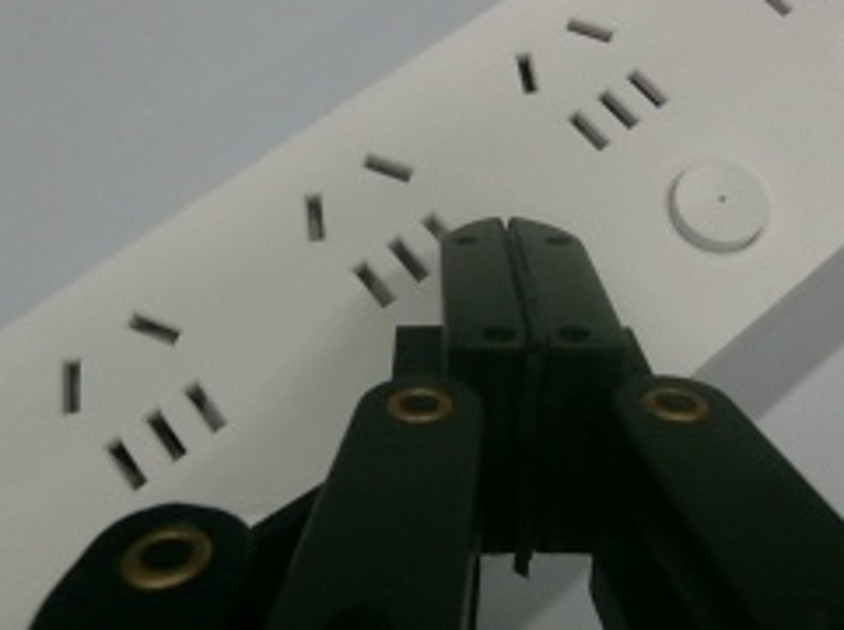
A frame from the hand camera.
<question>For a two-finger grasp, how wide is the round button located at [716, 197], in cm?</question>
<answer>1.5</answer>
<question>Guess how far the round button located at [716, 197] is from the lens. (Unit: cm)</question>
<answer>11.6</answer>
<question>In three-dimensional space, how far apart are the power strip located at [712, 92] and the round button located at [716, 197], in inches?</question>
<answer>0.8</answer>
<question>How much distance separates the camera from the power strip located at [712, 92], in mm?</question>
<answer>124</answer>
